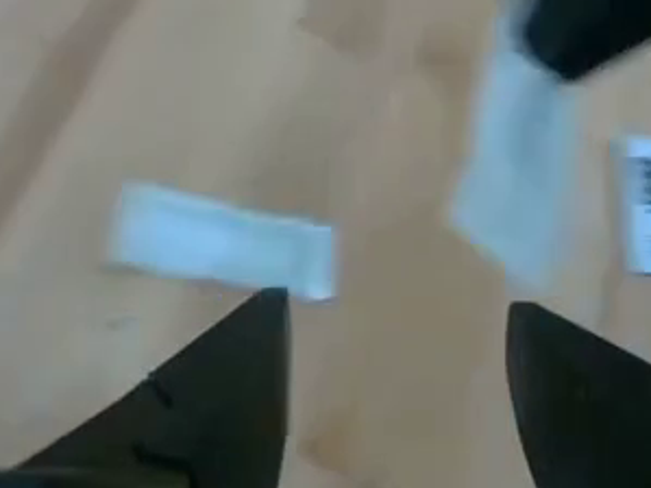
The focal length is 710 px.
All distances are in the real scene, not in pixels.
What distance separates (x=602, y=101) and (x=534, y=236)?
19.1 centimetres

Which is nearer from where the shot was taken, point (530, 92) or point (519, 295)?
point (530, 92)

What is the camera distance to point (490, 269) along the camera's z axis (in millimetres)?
227

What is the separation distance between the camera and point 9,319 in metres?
0.164

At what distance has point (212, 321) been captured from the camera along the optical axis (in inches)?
7.24

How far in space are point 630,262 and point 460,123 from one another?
83 millimetres

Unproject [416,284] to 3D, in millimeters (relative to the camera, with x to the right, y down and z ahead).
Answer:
(28, 12, 214)

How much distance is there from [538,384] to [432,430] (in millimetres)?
115

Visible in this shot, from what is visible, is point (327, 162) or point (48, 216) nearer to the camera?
point (48, 216)

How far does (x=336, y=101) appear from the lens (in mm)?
220

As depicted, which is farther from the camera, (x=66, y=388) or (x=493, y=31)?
(x=493, y=31)

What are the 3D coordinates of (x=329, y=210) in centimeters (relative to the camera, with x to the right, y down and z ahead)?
(0.1, -1.0, 20.8)

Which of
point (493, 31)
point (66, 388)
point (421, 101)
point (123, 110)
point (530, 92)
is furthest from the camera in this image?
point (493, 31)

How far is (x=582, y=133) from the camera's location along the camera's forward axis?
265 mm

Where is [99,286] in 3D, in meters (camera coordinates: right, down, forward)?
(-0.055, 0.010, 0.174)

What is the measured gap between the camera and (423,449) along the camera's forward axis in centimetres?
20.0

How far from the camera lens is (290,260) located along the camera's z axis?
0.198 m

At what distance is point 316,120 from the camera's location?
0.215 m

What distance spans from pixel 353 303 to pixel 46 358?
0.082 m

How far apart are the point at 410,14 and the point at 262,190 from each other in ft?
0.302

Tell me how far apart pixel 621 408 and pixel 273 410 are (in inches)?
1.73

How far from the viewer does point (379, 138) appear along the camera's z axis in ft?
0.732

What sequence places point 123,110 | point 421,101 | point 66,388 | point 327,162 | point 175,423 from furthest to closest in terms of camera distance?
point 421,101 > point 327,162 > point 123,110 > point 66,388 > point 175,423
